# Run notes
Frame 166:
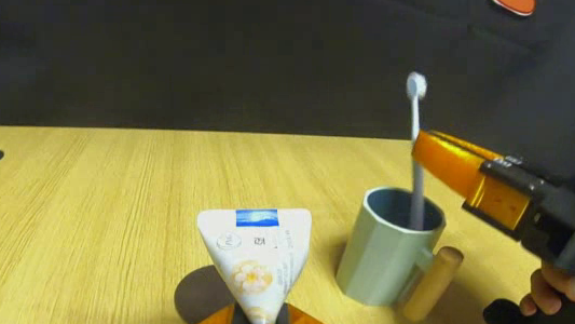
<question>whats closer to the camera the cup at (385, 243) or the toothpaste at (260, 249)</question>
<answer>toothpaste</answer>
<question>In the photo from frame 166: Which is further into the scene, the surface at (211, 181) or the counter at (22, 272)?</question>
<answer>surface at (211, 181)</answer>
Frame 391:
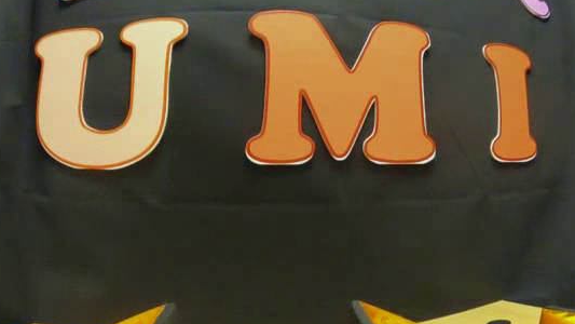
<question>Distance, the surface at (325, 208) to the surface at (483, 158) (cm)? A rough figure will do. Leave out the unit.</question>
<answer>42</answer>
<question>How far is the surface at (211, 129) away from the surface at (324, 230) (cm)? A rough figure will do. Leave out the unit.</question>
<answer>30</answer>
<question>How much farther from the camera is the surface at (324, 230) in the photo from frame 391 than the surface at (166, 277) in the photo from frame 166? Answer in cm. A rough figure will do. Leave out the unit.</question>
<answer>35</answer>
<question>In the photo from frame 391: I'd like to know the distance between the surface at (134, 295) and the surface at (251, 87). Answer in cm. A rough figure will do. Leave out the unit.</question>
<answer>50</answer>
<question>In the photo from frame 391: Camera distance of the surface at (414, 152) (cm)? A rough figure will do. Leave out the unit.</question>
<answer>67</answer>
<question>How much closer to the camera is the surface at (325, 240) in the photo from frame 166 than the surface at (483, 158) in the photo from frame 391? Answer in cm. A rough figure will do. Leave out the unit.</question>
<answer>34</answer>
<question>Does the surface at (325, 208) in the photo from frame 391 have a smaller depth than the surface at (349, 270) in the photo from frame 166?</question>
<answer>no</answer>
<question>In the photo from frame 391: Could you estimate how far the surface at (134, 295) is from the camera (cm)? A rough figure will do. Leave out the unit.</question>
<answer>54</answer>
